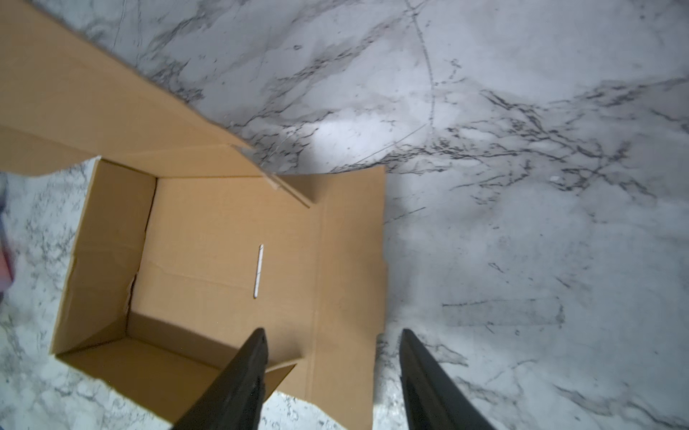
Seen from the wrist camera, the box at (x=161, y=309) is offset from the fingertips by 15.7 cm left.
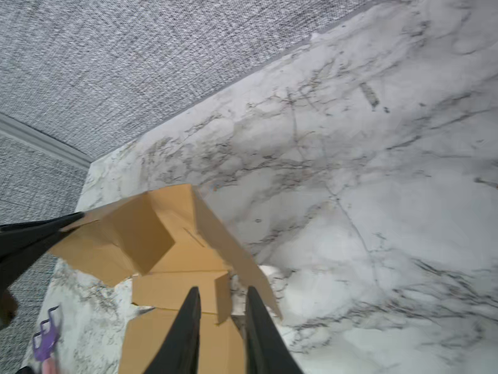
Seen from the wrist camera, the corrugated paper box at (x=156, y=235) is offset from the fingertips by 5.5 cm left.
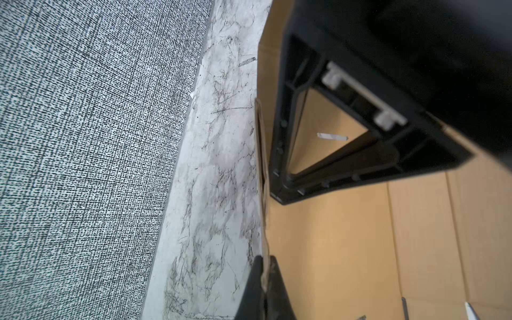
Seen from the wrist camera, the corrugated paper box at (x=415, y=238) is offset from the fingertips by 15.2 cm right.
